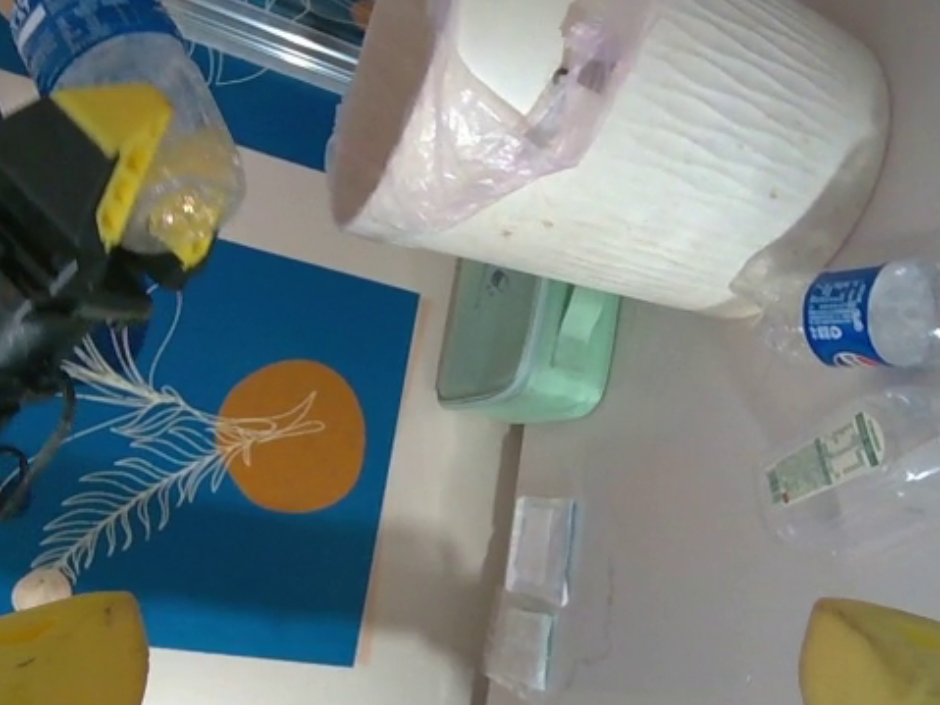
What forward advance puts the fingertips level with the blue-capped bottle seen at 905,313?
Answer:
29.3 cm
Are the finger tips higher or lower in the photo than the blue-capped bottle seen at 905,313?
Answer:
lower
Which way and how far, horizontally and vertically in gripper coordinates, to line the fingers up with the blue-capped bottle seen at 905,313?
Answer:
22.1 cm right and 8.3 cm down
